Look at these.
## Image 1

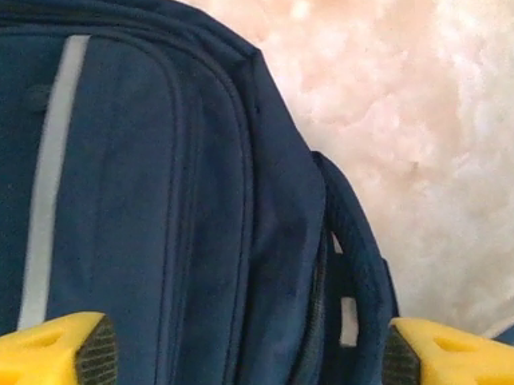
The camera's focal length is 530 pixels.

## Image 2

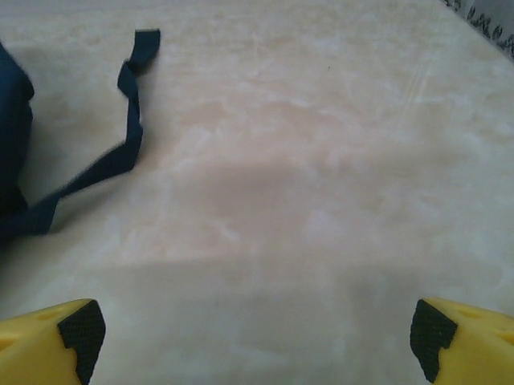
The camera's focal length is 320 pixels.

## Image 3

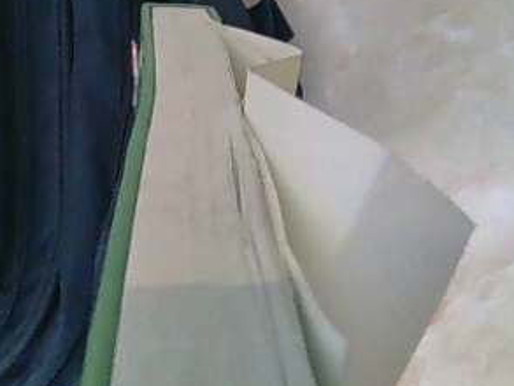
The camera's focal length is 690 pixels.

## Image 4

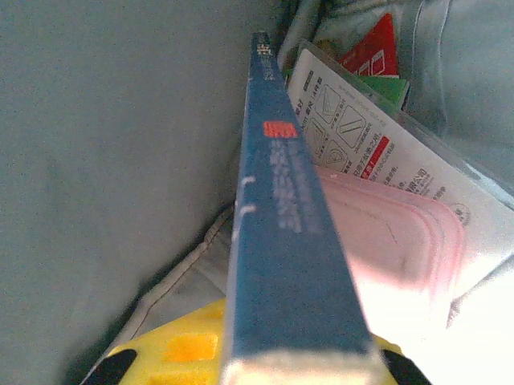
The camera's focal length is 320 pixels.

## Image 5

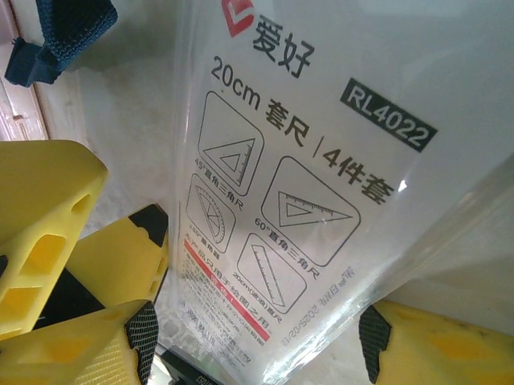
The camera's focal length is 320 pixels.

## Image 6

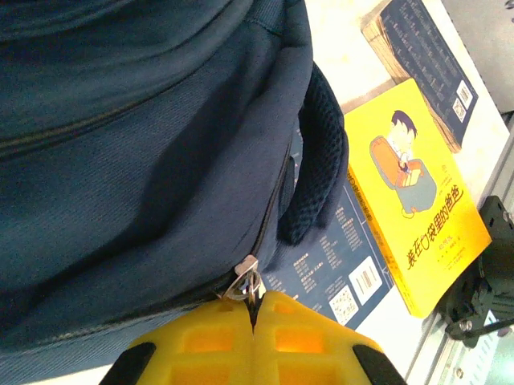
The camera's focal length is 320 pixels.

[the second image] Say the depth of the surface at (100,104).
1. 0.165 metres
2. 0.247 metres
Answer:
2. 0.247 metres
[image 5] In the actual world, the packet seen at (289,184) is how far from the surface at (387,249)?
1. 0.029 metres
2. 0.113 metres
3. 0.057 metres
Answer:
1. 0.029 metres
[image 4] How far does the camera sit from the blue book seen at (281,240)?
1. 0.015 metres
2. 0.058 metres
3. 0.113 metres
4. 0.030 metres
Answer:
2. 0.058 metres
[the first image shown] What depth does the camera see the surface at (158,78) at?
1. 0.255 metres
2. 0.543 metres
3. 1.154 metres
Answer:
1. 0.255 metres
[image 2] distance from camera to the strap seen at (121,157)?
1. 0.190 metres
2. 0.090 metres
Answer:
1. 0.190 metres
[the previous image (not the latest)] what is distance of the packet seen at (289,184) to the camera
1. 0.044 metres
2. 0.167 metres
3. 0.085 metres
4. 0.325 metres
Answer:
3. 0.085 metres
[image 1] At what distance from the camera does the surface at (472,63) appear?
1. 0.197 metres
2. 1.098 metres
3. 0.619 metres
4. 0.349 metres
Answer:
4. 0.349 metres
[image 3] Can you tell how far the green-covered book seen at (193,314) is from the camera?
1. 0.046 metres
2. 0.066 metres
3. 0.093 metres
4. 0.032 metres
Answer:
2. 0.066 metres
